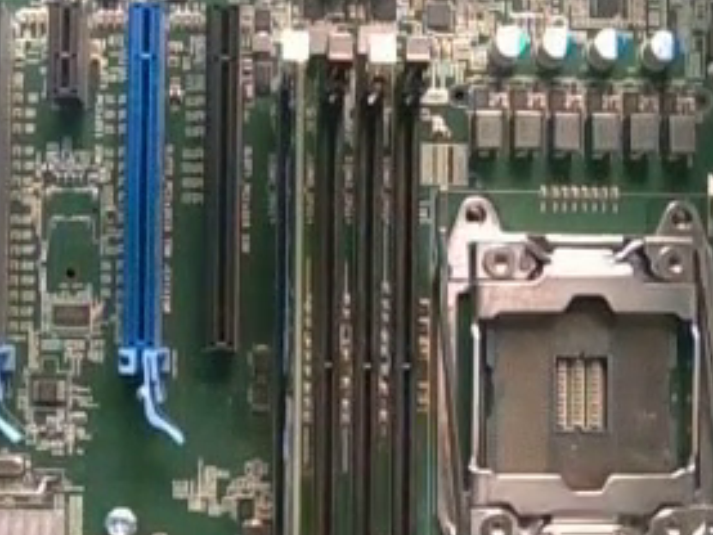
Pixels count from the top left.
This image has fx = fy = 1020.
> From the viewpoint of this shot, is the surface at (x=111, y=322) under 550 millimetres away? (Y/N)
Y
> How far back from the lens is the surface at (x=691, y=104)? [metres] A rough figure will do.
Roughly 0.29 metres
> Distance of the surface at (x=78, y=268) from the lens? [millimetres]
Roughly 266 millimetres
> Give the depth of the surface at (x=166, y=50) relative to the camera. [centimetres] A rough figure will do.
Roughly 27 centimetres
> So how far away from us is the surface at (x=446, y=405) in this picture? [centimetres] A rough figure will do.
Roughly 27 centimetres
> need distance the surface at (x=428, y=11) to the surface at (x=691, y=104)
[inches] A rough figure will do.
Roughly 3 inches
